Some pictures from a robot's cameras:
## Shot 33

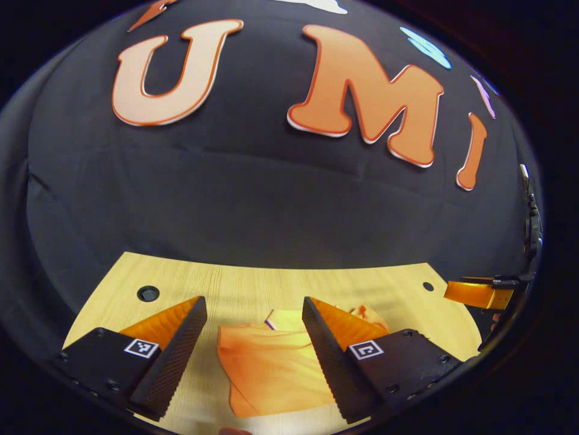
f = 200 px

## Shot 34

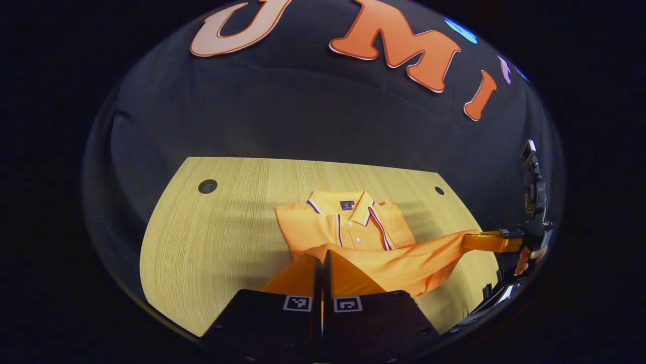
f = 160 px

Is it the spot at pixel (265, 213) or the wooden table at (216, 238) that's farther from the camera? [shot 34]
The spot at pixel (265, 213), it's more distant.
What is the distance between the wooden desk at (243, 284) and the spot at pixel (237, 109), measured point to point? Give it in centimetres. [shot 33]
42.9 cm or so.
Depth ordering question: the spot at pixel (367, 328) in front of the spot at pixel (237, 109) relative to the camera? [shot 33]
yes
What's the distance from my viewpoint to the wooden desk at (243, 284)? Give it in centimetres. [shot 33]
I'd say 43.7 cm.
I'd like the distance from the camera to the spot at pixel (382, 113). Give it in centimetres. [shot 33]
Somewhere near 29.3 cm.
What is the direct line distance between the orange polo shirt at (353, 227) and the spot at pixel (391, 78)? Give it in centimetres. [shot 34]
It's about 43.9 cm.
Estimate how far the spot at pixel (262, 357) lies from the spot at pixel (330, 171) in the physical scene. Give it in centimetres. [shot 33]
About 41.6 cm.
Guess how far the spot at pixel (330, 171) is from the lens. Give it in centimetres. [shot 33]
Somewhere near 37.4 cm.
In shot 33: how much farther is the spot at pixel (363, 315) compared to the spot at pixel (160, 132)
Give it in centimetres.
12.1 cm, approximately.
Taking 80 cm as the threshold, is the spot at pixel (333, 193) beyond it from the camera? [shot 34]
no
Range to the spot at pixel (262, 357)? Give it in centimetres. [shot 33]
Its depth is about 25.0 cm.
